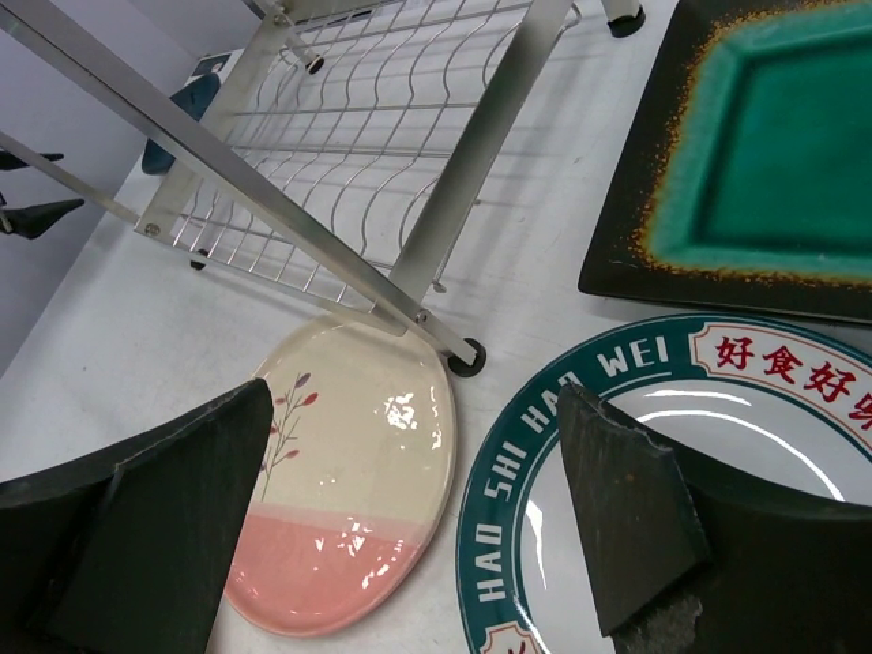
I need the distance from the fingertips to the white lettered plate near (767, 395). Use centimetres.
Roughly 16.1 cm.

